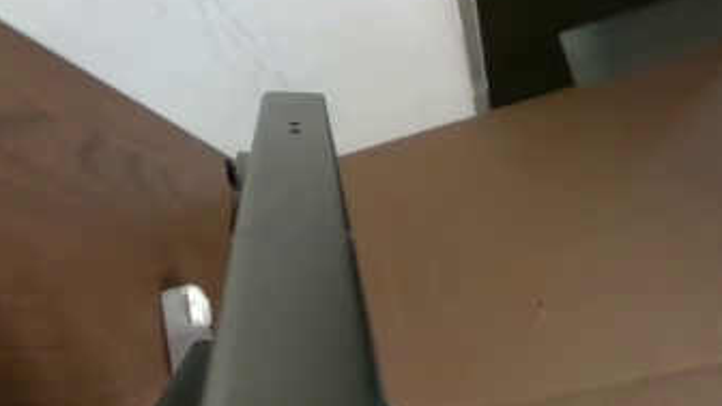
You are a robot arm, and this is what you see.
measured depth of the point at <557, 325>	1.00 metres
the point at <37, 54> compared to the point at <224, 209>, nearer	the point at <37, 54>
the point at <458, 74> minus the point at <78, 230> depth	0.35 metres
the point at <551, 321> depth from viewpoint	1.01 metres
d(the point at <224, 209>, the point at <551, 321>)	0.47 metres
